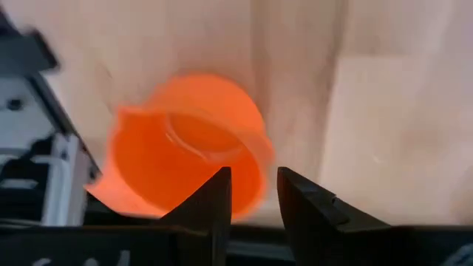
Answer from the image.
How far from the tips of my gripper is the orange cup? 2.9 inches.
